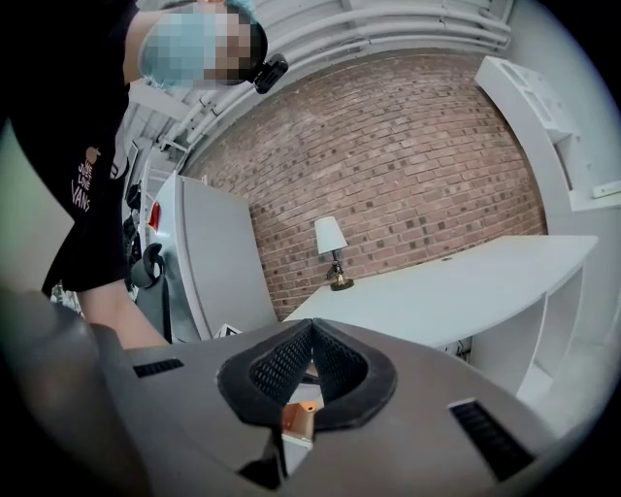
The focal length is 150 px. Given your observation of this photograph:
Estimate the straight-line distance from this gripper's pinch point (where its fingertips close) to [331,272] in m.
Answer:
0.71

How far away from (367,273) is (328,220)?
0.40 m

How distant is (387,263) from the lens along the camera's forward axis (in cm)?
79.0

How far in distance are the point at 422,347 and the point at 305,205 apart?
97.3 centimetres

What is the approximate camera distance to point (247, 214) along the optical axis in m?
1.03

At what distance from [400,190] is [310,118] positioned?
873 millimetres

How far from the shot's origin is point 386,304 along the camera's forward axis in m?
0.43

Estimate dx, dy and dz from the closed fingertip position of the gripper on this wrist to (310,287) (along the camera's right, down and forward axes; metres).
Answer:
(0.007, 0.237, 0.869)

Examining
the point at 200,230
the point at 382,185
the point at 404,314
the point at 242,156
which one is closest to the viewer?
the point at 404,314

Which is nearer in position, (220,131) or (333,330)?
(333,330)

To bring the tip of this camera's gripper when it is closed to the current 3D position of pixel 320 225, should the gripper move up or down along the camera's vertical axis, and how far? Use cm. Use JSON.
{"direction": "up", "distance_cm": 16.0}

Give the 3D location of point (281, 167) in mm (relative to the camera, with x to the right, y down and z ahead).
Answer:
(-215, -597, 1020)

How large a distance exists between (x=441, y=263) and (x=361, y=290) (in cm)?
44.6

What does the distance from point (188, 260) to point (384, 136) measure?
1.31 metres

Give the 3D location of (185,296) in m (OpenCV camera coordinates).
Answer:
(-0.543, 0.222, 0.503)

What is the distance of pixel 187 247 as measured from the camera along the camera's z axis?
567mm

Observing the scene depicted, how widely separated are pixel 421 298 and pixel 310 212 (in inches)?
30.48

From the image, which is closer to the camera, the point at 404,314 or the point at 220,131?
the point at 404,314

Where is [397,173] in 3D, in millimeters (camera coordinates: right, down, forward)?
(523, -435, 743)

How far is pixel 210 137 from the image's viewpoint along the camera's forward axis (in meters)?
1.39

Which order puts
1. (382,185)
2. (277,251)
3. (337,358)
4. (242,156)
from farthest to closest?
(242,156) > (277,251) > (382,185) > (337,358)

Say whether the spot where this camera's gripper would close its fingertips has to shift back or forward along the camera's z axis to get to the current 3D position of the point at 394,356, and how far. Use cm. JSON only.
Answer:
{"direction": "back", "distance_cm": 5.7}

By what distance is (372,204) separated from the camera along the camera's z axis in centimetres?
80.9

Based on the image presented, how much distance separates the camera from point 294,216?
3.266ft

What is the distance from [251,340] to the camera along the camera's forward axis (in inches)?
2.67

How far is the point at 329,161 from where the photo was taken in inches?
35.03

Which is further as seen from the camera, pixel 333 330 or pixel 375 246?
pixel 375 246
